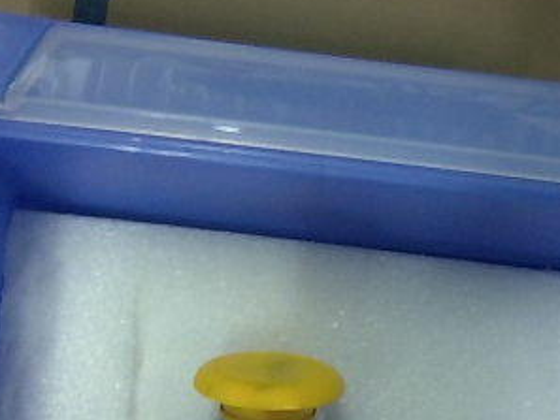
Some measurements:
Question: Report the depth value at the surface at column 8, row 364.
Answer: That's 9.9 in.

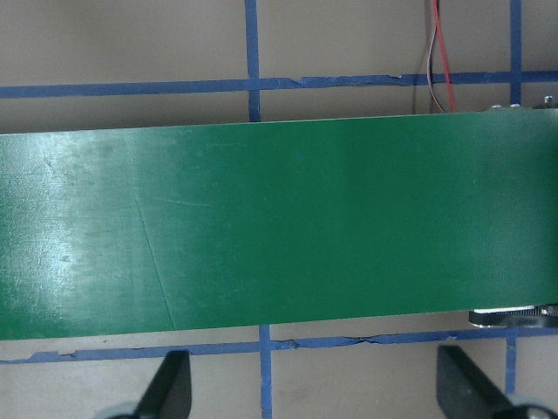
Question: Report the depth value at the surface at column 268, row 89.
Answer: That's 14.1 in.

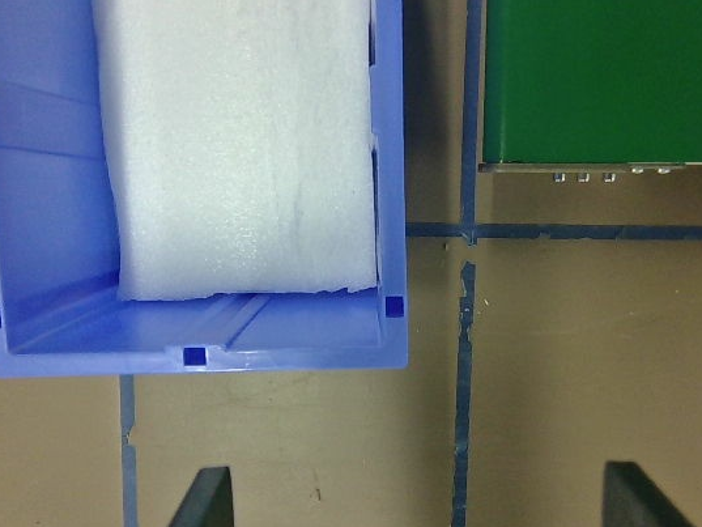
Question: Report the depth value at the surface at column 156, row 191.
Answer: That's 14.9 in.

